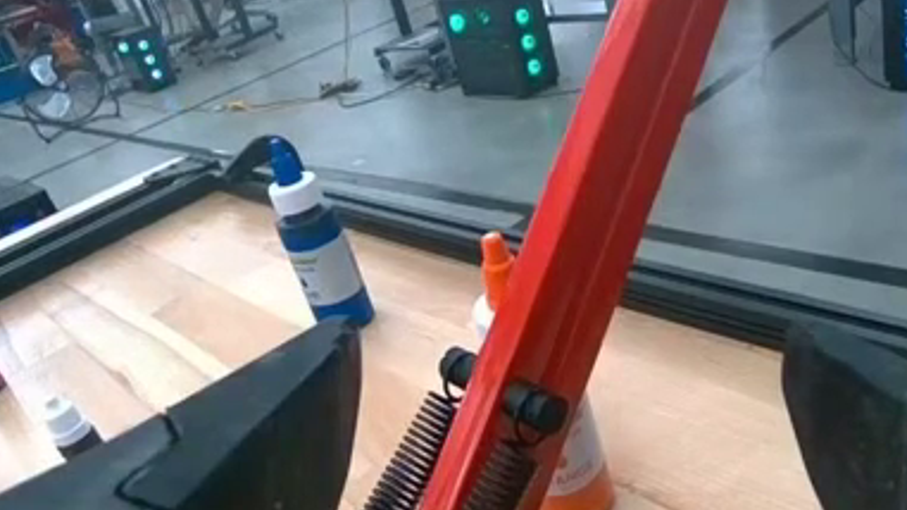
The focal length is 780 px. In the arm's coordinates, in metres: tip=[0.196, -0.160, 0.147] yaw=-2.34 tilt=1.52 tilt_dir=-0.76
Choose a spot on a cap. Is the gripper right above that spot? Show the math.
Cap: pixel (67, 425)
Going straight down, the gripper lands: below the picture
Offset right in the picture ~ -0.269 m
Offset up in the picture ~ 0.221 m
Picture right, in the arm's axes = (cos(yaw), sin(yaw)) = (cos(-2.34), sin(-2.34)) = (-0.696, -0.718)
Picture up, in the arm's axes = (-sin(yaw), cos(yaw)) = (0.718, -0.696)
Move = offset right * picture right + offset up * picture up = -0.269 * (-0.696, -0.718) + 0.221 * (0.718, -0.696) = (0.346, 0.039) m
Goal = tip + move = (0.196, -0.160) + (0.346, 0.039) = (0.542, -0.121) m
Length of the move = sqrt(0.346**2 + 0.039**2) = 0.348 m
Lined up (within 0.02 m)? 0.348 >= 0.02, so no
